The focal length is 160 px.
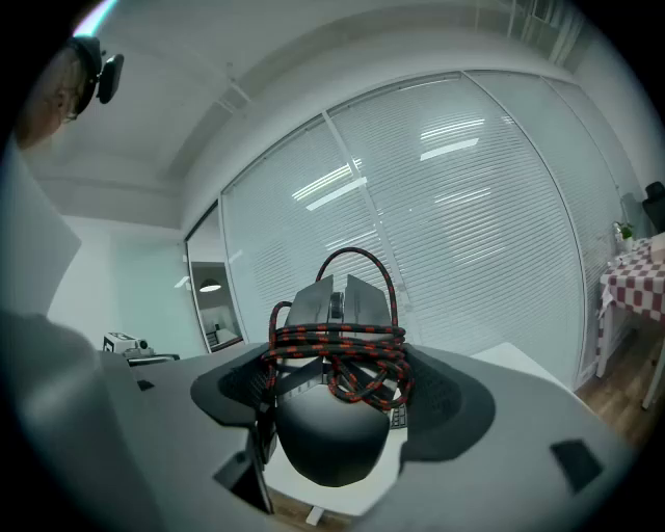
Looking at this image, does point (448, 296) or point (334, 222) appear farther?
point (334, 222)

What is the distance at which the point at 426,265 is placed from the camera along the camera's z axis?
727 millimetres

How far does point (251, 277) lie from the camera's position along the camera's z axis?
3.742ft

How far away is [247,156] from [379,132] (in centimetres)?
112.2

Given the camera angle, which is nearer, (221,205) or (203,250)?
(221,205)

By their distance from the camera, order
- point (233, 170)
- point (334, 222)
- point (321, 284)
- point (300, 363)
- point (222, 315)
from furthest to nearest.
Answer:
point (222, 315)
point (233, 170)
point (334, 222)
point (321, 284)
point (300, 363)

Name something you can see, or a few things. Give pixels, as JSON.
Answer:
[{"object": "cable-wrapped mouse", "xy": [335, 427]}]

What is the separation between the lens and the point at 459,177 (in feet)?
2.154

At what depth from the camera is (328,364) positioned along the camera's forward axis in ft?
0.233

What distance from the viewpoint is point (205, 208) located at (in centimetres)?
134.9

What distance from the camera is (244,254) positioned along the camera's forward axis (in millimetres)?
1177

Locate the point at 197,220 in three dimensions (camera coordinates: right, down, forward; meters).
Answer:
(-1.559, -0.514, 1.439)

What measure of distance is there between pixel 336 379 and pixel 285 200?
3.788 feet

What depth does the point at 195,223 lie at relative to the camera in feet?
4.800

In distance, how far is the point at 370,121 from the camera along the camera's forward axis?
32.77 inches

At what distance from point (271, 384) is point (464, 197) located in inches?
40.53

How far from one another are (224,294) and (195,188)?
1.604 m

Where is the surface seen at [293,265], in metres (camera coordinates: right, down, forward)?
(-0.259, 0.001, 1.001)
